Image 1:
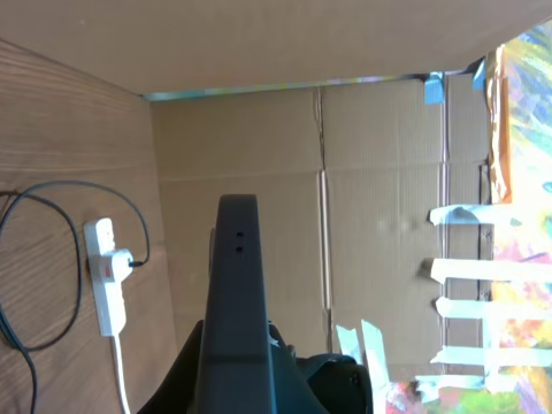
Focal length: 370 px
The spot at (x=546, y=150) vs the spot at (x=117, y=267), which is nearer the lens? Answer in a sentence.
The closer one is the spot at (x=117, y=267).
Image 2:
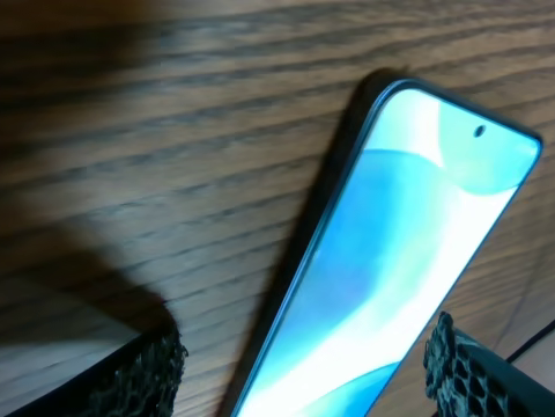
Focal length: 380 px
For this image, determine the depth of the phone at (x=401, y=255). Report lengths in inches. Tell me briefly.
4.4 inches or so.
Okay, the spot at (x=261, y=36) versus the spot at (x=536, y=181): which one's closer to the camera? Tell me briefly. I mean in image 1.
Looks like the spot at (x=261, y=36).
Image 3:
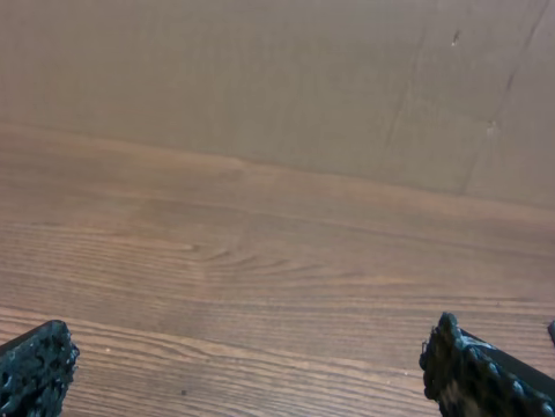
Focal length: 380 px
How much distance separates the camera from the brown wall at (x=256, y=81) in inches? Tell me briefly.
About 22.5 inches.
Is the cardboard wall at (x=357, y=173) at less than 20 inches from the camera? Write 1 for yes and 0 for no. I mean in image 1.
0
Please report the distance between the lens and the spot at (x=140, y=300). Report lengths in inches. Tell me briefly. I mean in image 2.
About 3.5 inches from the camera.
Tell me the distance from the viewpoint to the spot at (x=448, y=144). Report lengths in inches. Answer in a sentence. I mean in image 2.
It's roughly 3.7 inches from the lens.
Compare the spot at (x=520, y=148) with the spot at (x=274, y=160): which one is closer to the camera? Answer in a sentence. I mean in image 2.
The spot at (x=274, y=160) is closest.
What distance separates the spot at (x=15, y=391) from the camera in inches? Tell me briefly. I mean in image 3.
Close to 2.8 inches.
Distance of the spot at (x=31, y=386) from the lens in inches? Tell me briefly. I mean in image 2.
About 3.5 inches from the camera.
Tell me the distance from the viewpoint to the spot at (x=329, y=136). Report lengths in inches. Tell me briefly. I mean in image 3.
Roughly 24.0 inches.
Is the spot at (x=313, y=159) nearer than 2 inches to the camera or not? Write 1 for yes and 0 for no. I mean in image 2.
0
